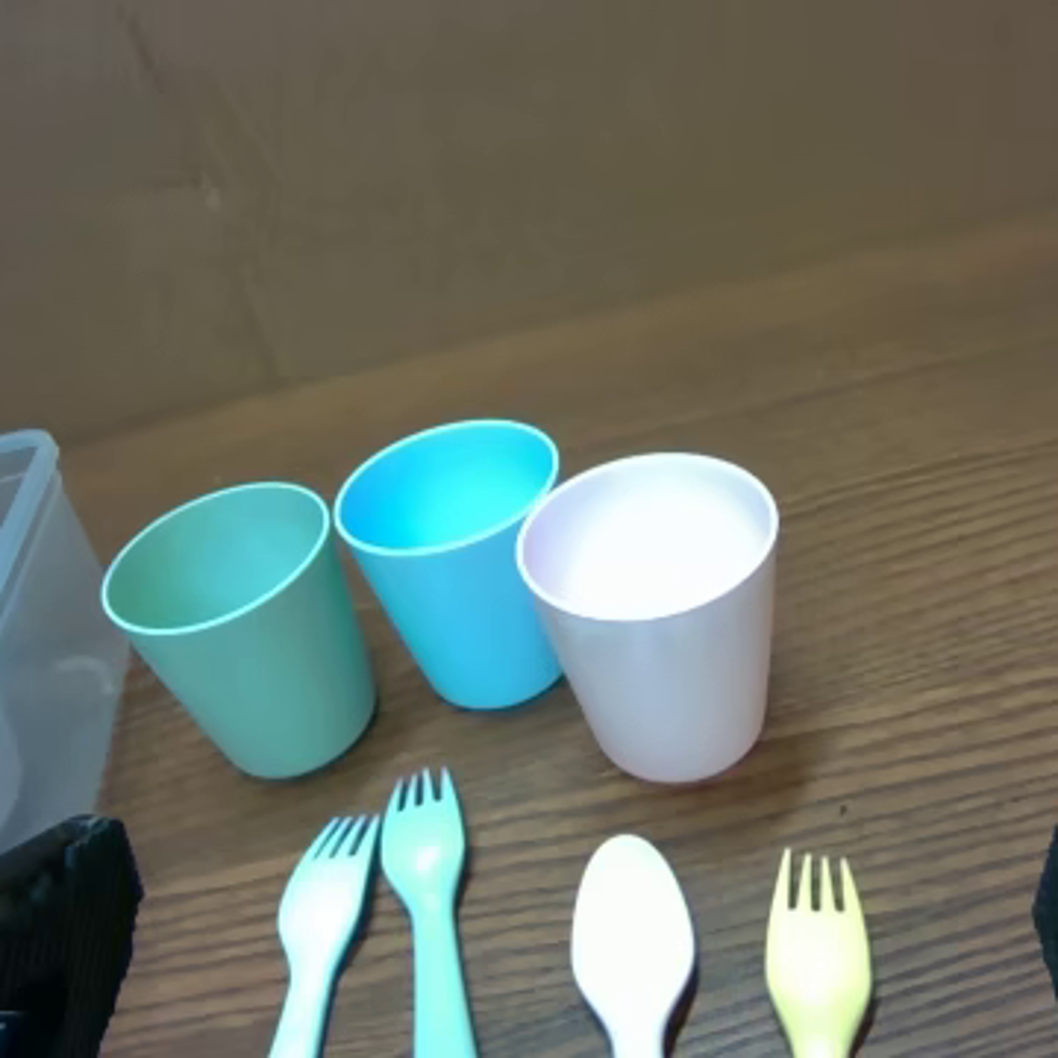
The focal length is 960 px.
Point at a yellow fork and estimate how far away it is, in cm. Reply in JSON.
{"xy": [821, 980], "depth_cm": 23.3}
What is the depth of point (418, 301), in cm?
59.8
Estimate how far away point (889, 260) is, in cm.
60.3
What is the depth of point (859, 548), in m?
0.380
